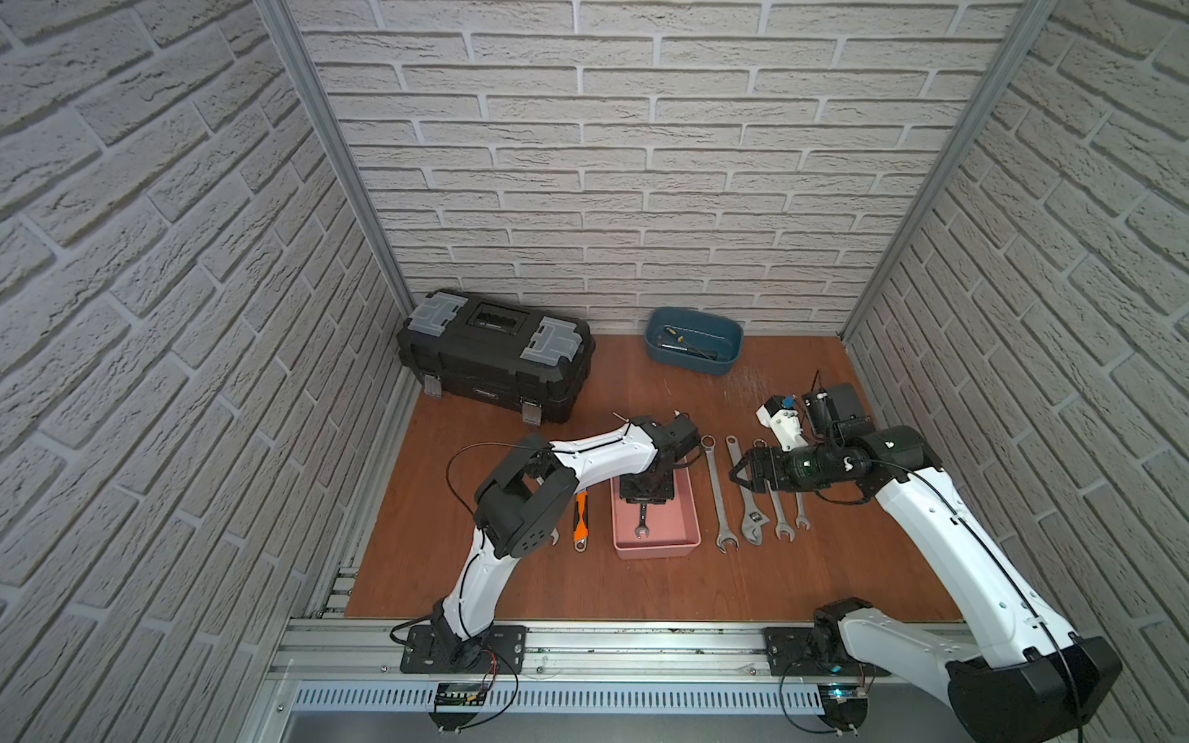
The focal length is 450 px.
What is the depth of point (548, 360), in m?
0.928
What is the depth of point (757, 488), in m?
0.657
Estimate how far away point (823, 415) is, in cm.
59.8
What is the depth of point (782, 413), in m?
0.692
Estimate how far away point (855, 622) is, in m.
0.628
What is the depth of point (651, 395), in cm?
110.4
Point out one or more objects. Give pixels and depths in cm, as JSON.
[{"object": "teal plastic bin", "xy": [700, 340], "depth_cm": 121.4}, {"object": "black plastic toolbox", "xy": [555, 355], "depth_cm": 93.8}, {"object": "screwdriver in teal bin", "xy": [671, 339], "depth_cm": 120.8}]
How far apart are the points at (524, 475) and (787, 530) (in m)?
0.607
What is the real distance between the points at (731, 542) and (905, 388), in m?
0.552
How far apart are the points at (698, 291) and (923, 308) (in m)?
0.495
